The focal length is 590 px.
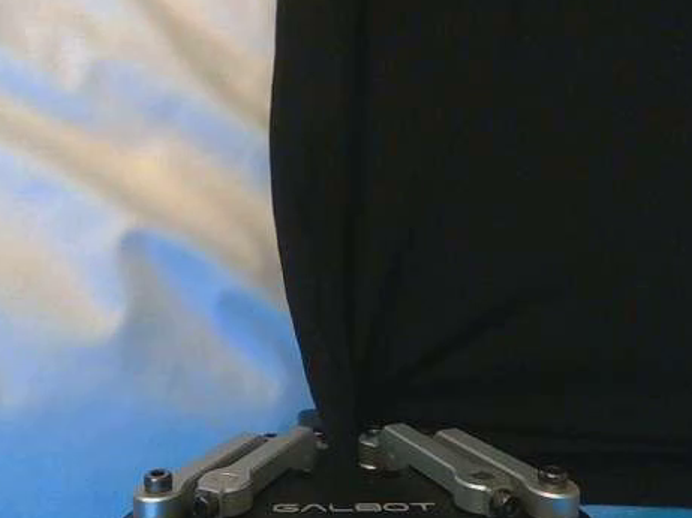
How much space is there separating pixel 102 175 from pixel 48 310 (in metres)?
0.060

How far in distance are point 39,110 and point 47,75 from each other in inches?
0.65

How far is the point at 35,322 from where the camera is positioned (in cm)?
22.2

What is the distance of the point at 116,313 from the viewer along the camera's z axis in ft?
0.745

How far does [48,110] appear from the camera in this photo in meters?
0.245

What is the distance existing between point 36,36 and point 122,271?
114mm

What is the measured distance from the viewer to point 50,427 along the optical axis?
0.721 feet

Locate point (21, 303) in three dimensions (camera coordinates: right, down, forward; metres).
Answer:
(-0.128, 0.017, 0.224)

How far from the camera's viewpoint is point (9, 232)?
0.753ft

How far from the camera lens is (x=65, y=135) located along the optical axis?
9.59 inches

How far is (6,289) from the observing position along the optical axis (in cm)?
22.4

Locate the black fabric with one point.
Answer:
(541, 186)

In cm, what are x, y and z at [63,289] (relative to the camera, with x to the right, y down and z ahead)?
(-11.2, 1.2, 22.6)

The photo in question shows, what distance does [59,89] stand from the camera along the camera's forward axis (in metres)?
0.248
